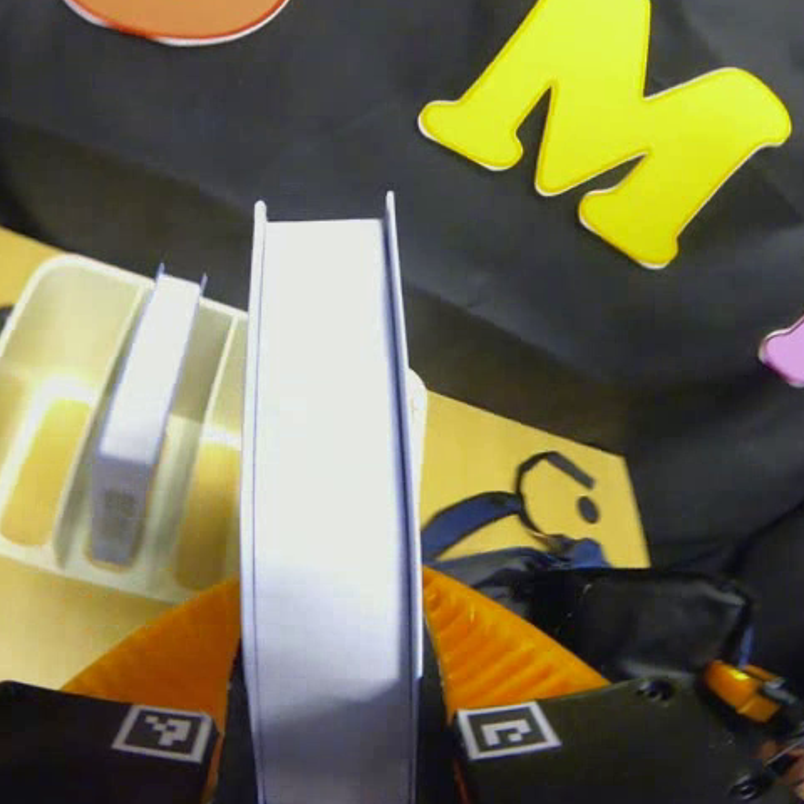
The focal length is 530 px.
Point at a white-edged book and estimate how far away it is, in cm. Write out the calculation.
Pixel: (330, 513)
Opposite edges: (242, 514), (416, 509)
Size in pixels = √((416 − 242)² + (514 − 509)²) = 174 px
True size ≈ 3.9 cm
Distance = focal length × true size / size in pixels = 530 × 3.9 / 174 = 11.9 cm
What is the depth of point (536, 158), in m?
0.467
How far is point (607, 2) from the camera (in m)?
0.331
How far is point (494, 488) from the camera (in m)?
0.667
